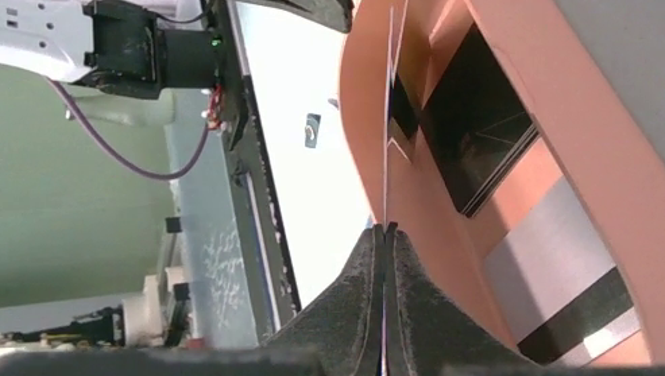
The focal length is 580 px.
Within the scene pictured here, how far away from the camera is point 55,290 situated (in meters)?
2.159

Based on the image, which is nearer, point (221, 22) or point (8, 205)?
point (221, 22)

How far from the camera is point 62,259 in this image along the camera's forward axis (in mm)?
2031

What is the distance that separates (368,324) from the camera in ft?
0.285

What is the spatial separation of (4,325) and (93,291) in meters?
0.290

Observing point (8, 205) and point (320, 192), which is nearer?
point (320, 192)

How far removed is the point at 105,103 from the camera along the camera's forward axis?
976 mm

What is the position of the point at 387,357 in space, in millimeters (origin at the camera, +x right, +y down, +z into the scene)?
(7, 22, 74)

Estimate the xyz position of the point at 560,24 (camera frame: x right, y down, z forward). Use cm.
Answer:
(7.4, -5.3, 18.0)

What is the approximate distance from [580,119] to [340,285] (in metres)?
0.090

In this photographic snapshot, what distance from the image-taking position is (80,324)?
120.3 cm

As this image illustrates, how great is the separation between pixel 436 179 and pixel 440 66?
0.050 metres

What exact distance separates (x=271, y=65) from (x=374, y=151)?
10.96 inches

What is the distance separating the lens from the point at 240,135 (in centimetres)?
60.9

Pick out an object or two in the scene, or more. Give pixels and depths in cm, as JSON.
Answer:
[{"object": "silvery card", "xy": [555, 255], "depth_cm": 19.5}, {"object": "dark card", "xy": [475, 116], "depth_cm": 22.8}]

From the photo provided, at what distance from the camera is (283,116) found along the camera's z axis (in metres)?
0.485

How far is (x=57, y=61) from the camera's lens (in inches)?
21.07

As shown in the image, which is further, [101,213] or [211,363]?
[101,213]
